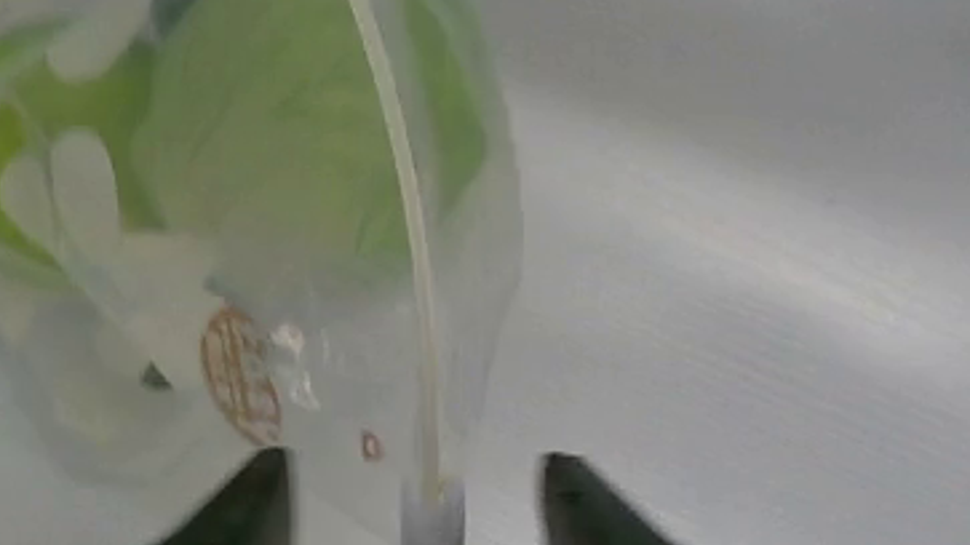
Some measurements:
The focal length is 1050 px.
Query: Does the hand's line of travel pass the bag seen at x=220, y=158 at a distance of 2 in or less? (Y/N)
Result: N
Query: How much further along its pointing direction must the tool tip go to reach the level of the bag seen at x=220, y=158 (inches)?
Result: 5.3 in
